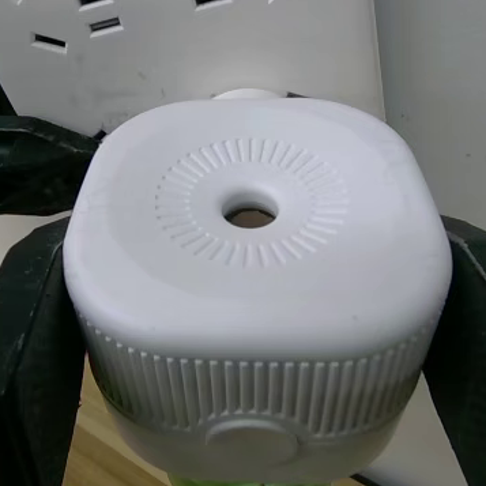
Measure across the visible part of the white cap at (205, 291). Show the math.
Physical span: about 5.0 cm
Endpoints: (70, 291), (445, 291)
Span in pixels = 445 - 70 = 375 px
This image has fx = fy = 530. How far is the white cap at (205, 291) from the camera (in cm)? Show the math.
Depth = focal length * physical span / span in pixels = 530 * 5.0 / 375 = 7.1 cm
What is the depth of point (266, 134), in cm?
9.5
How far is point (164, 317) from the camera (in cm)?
6.7
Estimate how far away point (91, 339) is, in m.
0.074
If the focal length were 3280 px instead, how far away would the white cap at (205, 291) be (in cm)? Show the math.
Depth = focal length * physical span / span in pixels = 3280 * 5.0 / 375 = 43.7 cm
